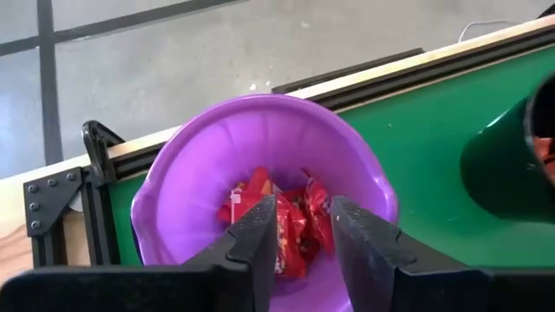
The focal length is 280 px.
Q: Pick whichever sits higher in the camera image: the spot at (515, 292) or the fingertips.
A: the fingertips
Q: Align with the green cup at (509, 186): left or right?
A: right
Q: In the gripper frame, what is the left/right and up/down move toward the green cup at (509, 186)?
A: 20.1 cm right, then 5.6 cm down
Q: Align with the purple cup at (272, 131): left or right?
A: left
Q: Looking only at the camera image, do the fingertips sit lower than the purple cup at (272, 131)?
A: yes
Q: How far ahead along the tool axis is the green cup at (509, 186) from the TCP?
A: 13.7 cm
